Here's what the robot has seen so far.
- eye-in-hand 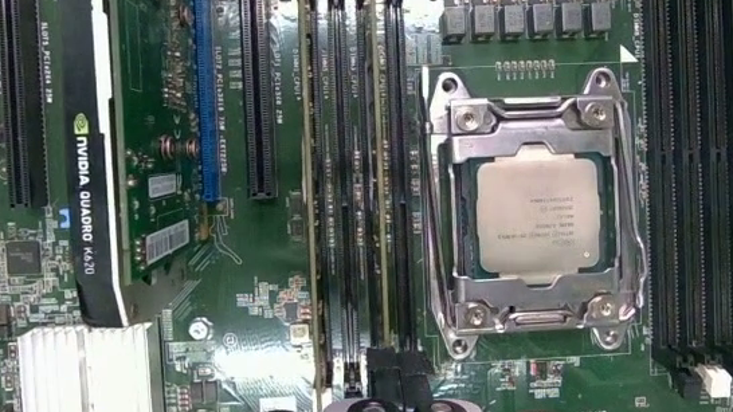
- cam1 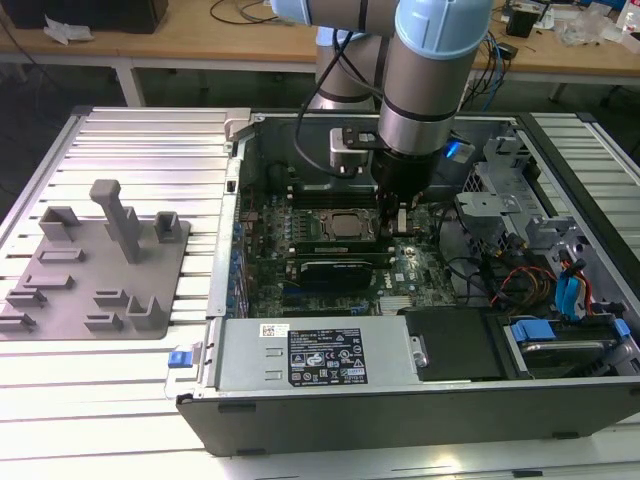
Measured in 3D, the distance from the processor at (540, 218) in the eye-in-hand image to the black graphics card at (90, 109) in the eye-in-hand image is 14.3 cm.
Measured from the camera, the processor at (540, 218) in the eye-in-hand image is 18.5 cm away.
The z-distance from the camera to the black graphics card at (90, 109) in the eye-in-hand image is 11.9 cm.
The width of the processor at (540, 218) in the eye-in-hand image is 4.4 cm.
